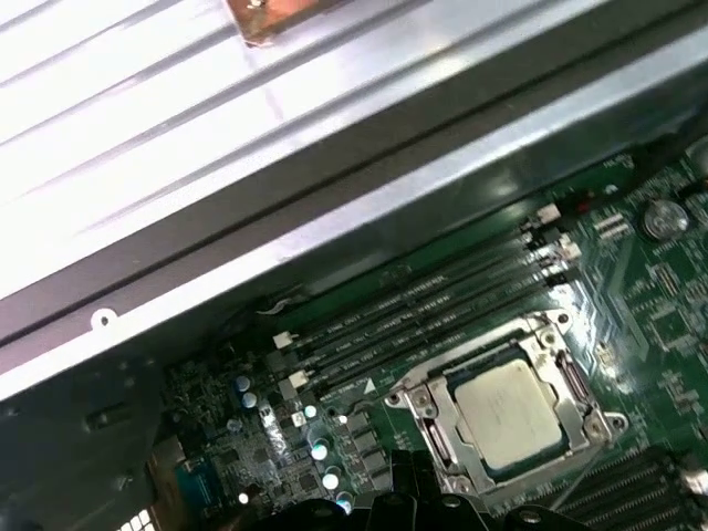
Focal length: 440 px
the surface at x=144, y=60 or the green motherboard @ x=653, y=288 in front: the green motherboard @ x=653, y=288
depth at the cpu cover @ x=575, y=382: 21 centimeters
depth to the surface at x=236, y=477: 23 centimeters
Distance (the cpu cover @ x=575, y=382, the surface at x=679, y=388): 5 centimeters
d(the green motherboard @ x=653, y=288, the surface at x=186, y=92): 29 centimeters
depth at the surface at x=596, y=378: 22 centimeters
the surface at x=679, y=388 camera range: 21 centimeters
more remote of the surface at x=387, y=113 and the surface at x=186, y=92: the surface at x=186, y=92
